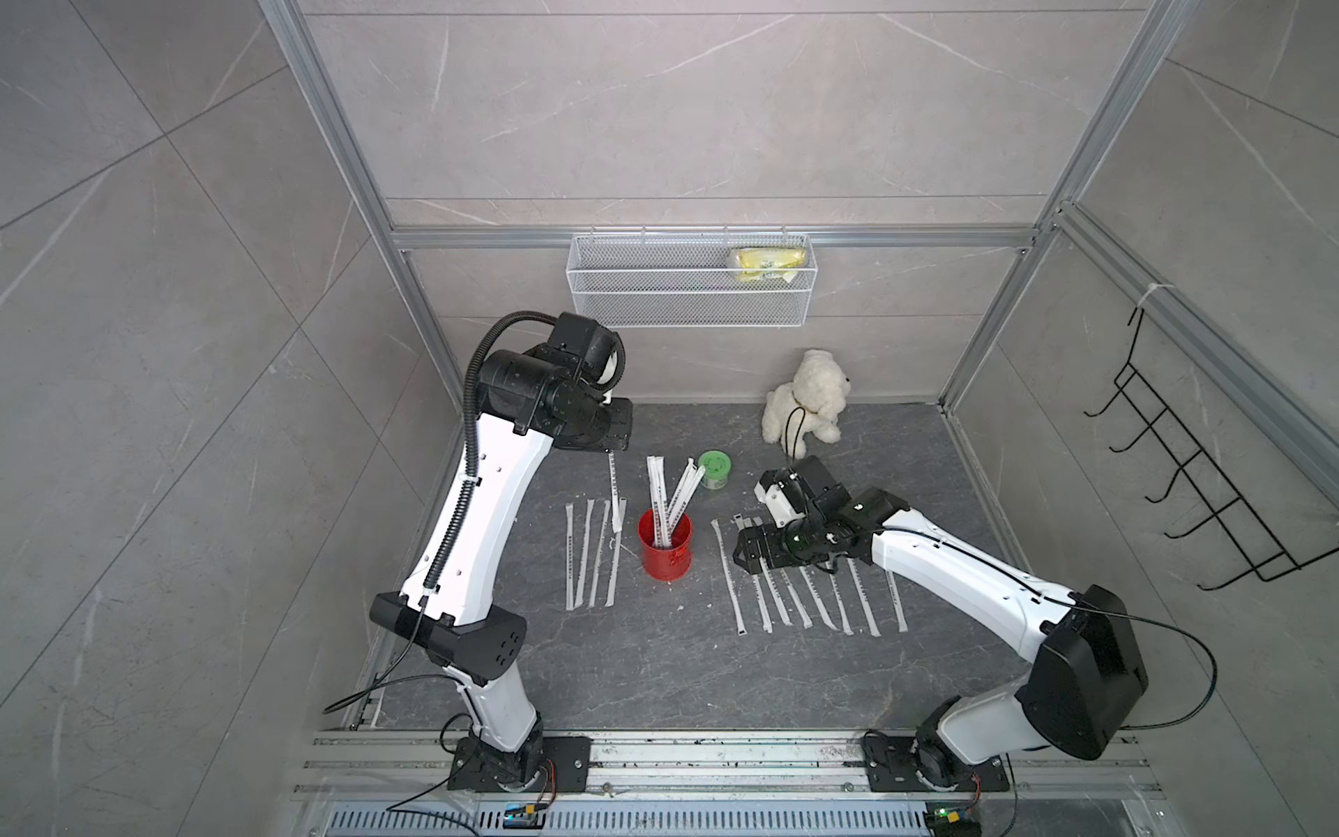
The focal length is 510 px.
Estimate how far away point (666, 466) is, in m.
0.877
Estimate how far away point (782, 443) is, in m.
1.129
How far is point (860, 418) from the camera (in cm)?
120.5
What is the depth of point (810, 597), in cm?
91.8
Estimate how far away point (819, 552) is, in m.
0.689
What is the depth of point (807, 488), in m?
0.649
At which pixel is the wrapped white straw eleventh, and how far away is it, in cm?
(588, 524), 100.8 cm
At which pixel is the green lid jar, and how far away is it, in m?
(717, 464), 1.051 m
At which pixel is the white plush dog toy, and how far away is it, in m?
(818, 389), 0.993 m
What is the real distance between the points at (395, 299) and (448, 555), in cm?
77.3
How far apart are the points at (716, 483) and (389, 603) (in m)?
0.698
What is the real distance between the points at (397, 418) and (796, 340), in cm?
84.8
